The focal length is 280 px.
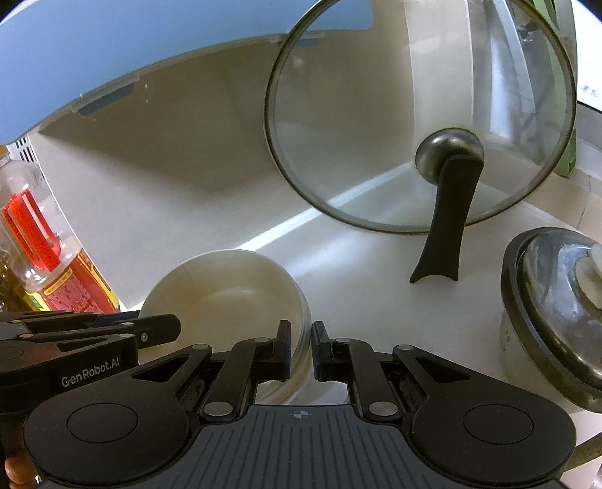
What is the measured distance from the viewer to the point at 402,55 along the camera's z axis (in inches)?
12.09

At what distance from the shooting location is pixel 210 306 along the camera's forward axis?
0.19m

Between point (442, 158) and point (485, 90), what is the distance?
0.795 ft

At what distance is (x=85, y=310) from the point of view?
0.893 feet

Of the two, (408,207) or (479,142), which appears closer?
(479,142)

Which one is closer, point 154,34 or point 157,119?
point 154,34

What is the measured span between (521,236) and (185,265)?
28.0cm

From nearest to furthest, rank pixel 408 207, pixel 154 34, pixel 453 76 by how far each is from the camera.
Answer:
pixel 154 34 → pixel 453 76 → pixel 408 207

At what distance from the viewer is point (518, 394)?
0.163ft

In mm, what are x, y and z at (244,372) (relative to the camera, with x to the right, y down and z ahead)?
(-14, 32, 74)

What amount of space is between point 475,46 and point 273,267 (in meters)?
0.38

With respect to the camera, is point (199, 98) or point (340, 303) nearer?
point (199, 98)

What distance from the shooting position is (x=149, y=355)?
15.1 cm

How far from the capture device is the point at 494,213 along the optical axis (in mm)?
310

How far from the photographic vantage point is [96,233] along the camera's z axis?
8.35 inches

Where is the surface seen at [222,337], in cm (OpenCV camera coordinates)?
(-4.8, 5.2, 17.8)

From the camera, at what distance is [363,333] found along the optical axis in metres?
0.26

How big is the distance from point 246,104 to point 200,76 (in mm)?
54

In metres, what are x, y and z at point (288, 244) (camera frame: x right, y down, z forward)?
(-0.008, -0.017, 0.333)

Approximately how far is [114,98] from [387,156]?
355 mm

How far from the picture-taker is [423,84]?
328mm

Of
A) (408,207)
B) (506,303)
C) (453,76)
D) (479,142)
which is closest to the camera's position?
(506,303)

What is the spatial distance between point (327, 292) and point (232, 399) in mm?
255
